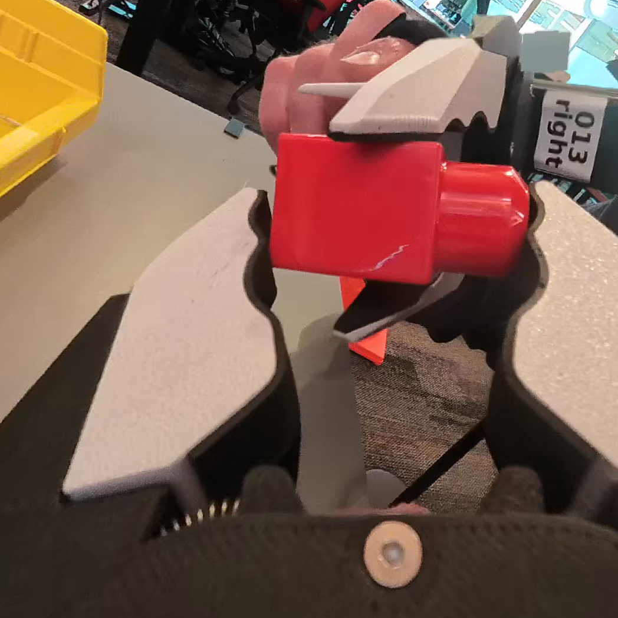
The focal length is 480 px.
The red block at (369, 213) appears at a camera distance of 103 millimeters.
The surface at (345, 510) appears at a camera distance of 317 millimeters.
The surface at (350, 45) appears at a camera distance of 167 millimeters.
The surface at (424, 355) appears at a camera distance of 1732 millimeters.
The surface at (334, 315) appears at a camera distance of 437 millimeters.
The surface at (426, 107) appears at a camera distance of 102 millimeters.
